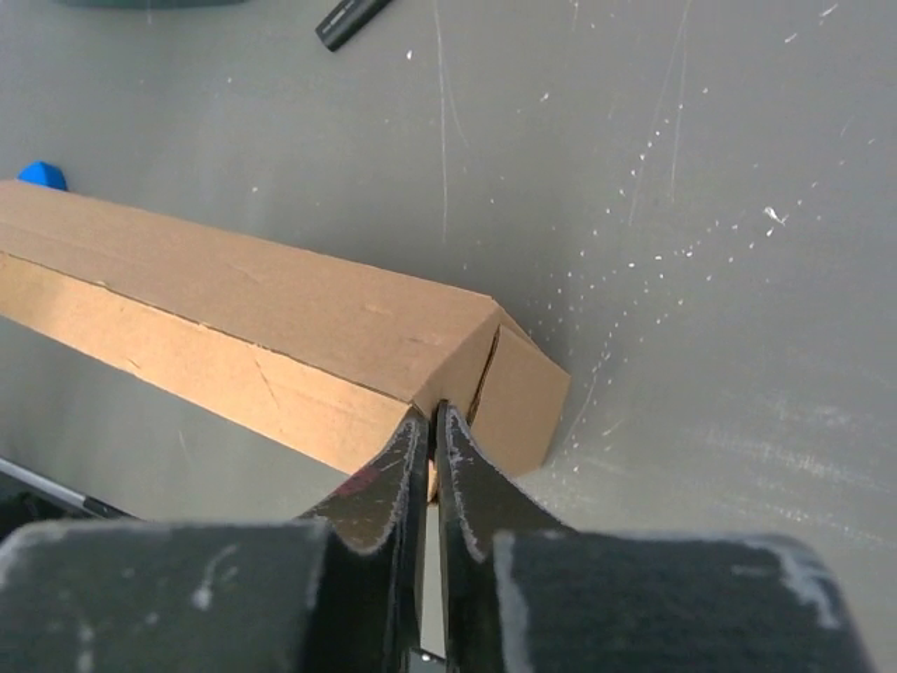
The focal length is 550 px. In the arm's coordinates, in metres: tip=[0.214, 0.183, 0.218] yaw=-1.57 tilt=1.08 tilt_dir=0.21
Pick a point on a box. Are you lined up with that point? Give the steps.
Box: at (313, 349)
Where the gripper would land if lowered vertically: (547, 425)
Error right in the picture ~ -0.047 m
Error up in the picture ~ 0.022 m
Picture right, in the arm's axes = (cos(yaw), sin(yaw)) = (cos(-1.57), sin(-1.57)) = (0.001, -1.000)
Picture up, in the arm's axes = (-sin(yaw), cos(yaw)) = (1.000, 0.001)
Move = error right * picture right + error up * picture up = -0.047 * (0.001, -1.000) + 0.022 * (1.000, 0.001) = (0.022, 0.047) m
New position = tip + move = (0.214, 0.183) + (0.022, 0.047) = (0.236, 0.230) m
Length of the move = sqrt(0.022**2 + 0.047**2) = 0.052 m
Lined up (within 0.02 m)? 0.052 >= 0.02, so no
